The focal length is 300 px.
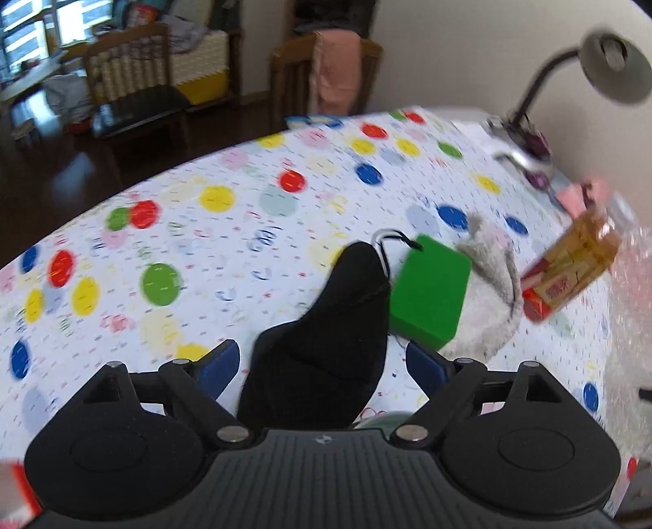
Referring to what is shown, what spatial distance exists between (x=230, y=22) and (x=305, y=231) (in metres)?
1.741

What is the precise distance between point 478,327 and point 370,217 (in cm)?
17.8

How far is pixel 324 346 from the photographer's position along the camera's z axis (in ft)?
0.798

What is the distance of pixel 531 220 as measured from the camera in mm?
421

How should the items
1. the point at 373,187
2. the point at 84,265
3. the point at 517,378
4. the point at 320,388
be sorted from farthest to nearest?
the point at 373,187
the point at 84,265
the point at 320,388
the point at 517,378

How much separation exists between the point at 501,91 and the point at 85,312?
99.5cm

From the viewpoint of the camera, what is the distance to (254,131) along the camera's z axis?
1.617 m

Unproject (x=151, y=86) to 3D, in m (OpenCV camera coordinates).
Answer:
(-0.833, -0.911, 1.115)

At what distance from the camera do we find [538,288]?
0.284 meters

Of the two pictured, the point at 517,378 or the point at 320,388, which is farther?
the point at 320,388

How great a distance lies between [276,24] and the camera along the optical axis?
56.14 inches

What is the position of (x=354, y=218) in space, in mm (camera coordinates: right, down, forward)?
(38, -65, 355)

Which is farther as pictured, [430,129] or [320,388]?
[430,129]

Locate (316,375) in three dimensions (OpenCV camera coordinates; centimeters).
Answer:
(-0.4, 8.2, 23.6)

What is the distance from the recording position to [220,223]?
1.069 ft

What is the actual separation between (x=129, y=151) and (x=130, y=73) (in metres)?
0.465

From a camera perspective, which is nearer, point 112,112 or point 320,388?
point 320,388

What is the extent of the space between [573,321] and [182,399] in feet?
1.551

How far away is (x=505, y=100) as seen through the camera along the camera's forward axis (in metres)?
0.631

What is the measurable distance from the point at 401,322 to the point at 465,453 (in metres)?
0.212

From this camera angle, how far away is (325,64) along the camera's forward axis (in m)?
0.793

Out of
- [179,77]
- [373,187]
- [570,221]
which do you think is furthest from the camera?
[179,77]

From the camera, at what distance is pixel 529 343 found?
29.6 cm
